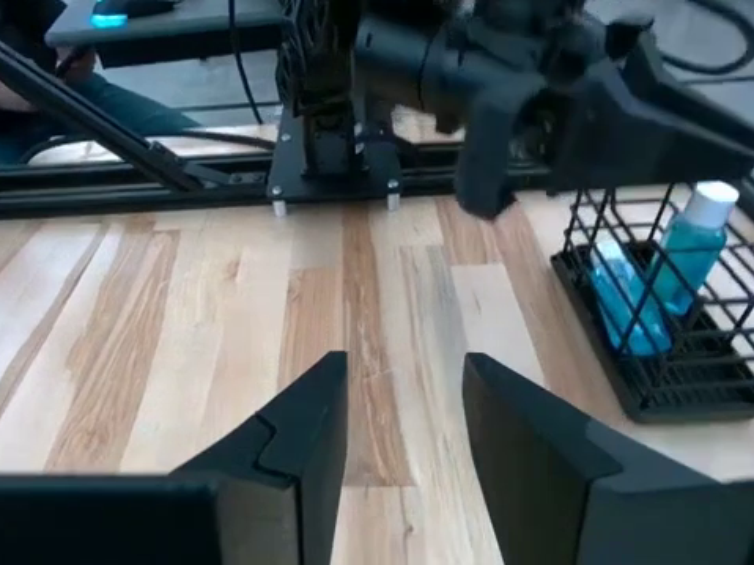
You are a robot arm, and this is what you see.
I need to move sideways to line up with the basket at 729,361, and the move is 215 millimetres to the right.
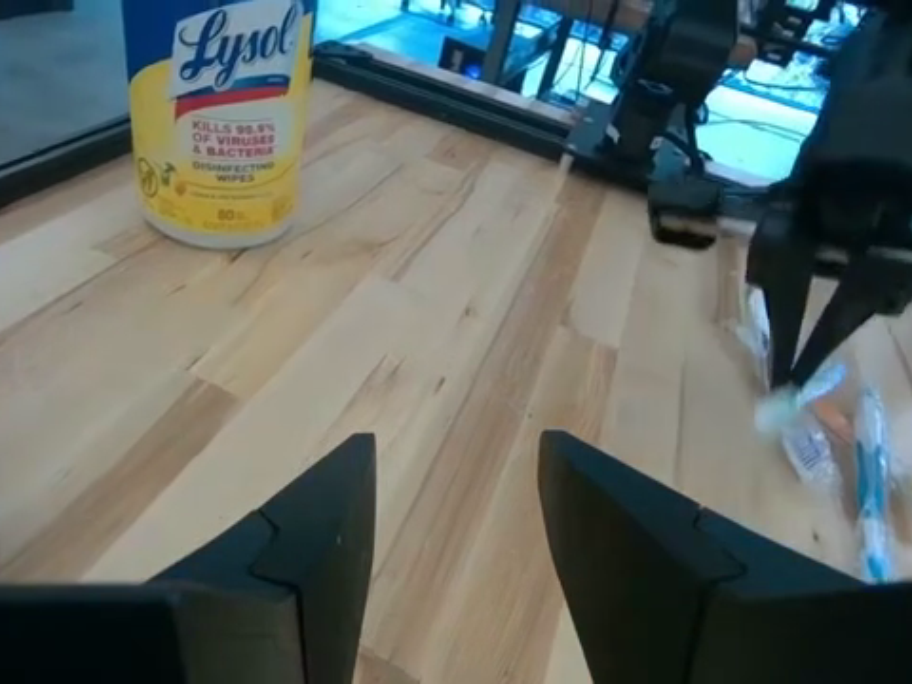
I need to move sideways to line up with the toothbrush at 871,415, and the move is 304 millimetres to the right.
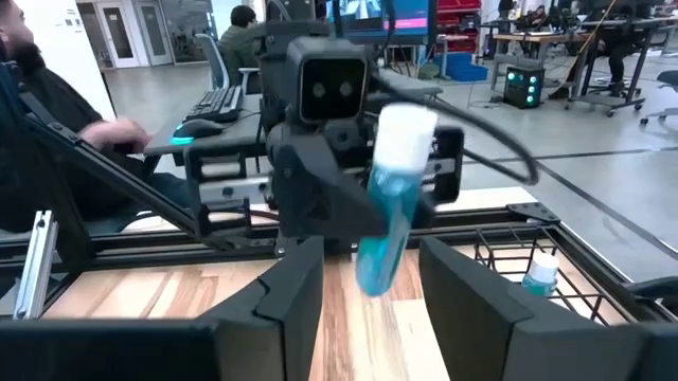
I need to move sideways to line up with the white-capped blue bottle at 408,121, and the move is 15 millimetres to the right.
